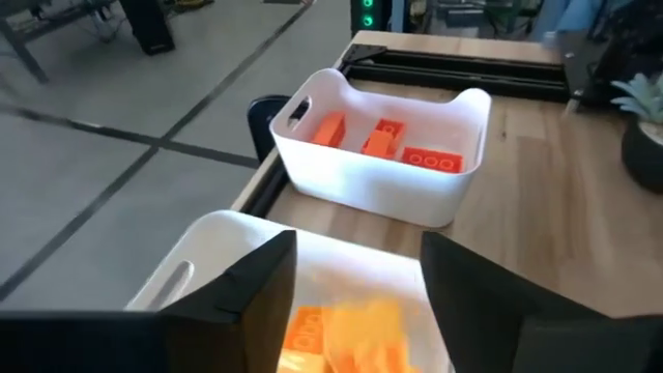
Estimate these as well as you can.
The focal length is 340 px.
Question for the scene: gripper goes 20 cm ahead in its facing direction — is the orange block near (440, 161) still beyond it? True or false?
true
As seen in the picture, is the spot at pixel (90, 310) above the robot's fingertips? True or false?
false
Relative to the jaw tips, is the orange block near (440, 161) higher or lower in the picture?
higher
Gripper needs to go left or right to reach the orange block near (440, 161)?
right
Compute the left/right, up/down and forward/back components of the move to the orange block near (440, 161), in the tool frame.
right: 10.6 cm, then down: 4.0 cm, then forward: 26.0 cm
